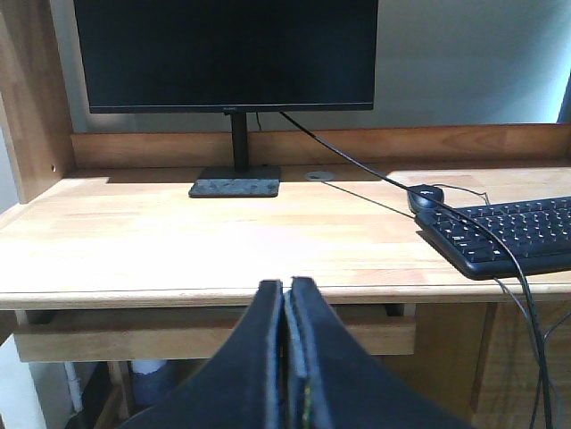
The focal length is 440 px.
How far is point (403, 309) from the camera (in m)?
0.59
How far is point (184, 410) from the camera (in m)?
0.06
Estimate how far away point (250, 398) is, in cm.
6.5
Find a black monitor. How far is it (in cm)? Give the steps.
Location: (224, 54)
Endpoints: (88, 98), (373, 98)
Size in pixels = 373 - 88 = 285 px
Real size ≈ 53.1 cm
Depth = focal length · real size / size in pixels = 440 · 53.1 / 285 = 82.0 cm
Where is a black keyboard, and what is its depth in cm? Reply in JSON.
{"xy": [508, 235], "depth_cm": 61.4}
